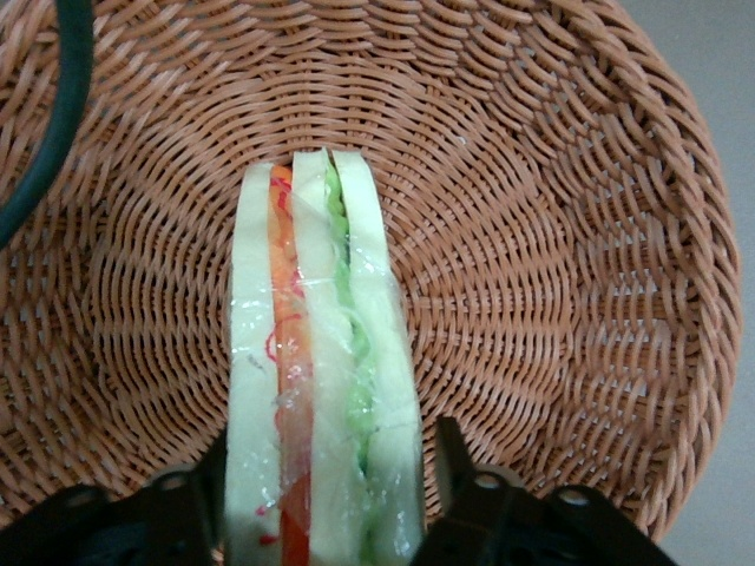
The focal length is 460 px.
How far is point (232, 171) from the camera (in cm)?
19.4
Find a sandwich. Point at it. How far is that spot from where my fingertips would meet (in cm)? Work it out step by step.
Where the fingertips would meet: pixel (346, 435), depth ≈ 16.3 cm
Sandwich: pixel (320, 355), depth ≈ 13.1 cm
Ahead = object depth - fingertip depth = 13.1 - 16.3 = -3.2 cm
Right of the fingertips ≈ -0.5 cm
Down from the fingertips ≈ -3.3 cm
Total distance = √(ahead² + right² + down²) = √((-3.2)² + (-0.5)² + (-3.3)²) = 4.6 cm
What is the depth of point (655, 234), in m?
0.167
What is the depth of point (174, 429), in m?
0.205
